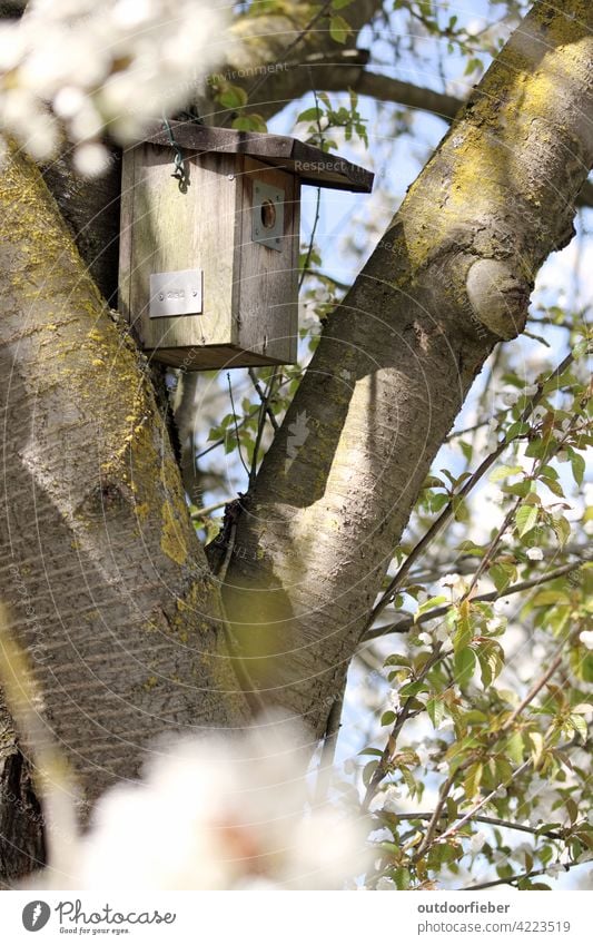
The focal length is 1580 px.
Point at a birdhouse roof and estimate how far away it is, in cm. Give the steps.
Position in the image: (268, 153)
Endpoints: (150, 133), (373, 177)
Size in the image = sqrt((373 - 150)**2 + (177 - 133)**2) = 227 px
Real size ~ 25.6 cm
Depth = focal length * real size / size in the image = 1580 * 25.6 / 227 = 178.2 cm
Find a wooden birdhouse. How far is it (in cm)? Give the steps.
Position in the image: (217, 242)
Endpoints: (188, 368), (244, 133)
Size in the image = sqrt((244 - 188)**2 + (368 - 133)**2) = 242 px
Real size ~ 27.7 cm
Depth = focal length * real size / size in the image = 1580 * 27.7 / 242 = 180.9 cm
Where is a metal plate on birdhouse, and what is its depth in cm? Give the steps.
Position in the image: (268, 215)
Endpoints: (266, 184), (270, 248)
Size in the image = sqrt((270 - 266)**2 + (248 - 184)**2) = 64 px
Real size ~ 7.5 cm
Depth = focal length * real size / size in the image = 1580 * 7.5 / 64 = 185.2 cm
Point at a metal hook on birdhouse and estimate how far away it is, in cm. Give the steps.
Position in the image: (177, 159)
Endpoints: (164, 116), (185, 193)
Size in the image = sqrt((185 - 164)**2 + (193 - 116)**2) = 80 px
Real size ~ 9.1 cm
Depth = focal length * real size / size in the image = 1580 * 9.1 / 80 = 179.7 cm
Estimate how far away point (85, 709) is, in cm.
157.3
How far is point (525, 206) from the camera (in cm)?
172.0
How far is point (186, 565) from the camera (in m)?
1.60
